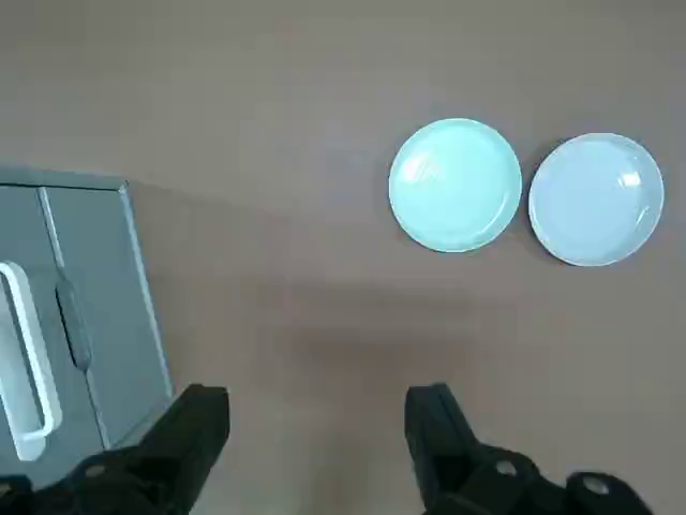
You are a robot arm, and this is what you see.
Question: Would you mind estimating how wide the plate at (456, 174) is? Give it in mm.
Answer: The plate at (456, 174) is approximately 184 mm in width.

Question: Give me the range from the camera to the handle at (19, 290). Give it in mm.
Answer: The handle at (19, 290) lies at roughly 369 mm from the camera.

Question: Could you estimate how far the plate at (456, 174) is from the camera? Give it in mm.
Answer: The z-distance from the camera to the plate at (456, 174) is 589 mm.

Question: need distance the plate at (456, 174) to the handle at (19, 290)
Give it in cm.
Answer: From the plate at (456, 174) to the handle at (19, 290) it is 52.2 cm.

